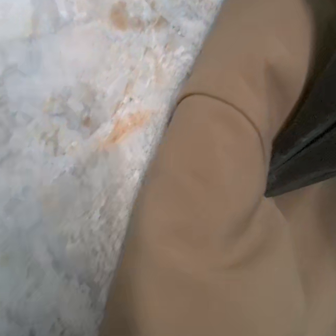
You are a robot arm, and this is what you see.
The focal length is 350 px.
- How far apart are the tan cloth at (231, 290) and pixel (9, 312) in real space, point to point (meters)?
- 0.070 meters
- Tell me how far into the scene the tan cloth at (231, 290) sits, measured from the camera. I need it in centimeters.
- 11.6 centimeters
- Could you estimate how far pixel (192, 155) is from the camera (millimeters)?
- 130 millimeters
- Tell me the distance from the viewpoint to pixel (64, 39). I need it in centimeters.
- 12.4 centimeters
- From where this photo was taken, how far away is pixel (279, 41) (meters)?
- 0.152 meters
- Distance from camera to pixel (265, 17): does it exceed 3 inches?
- yes
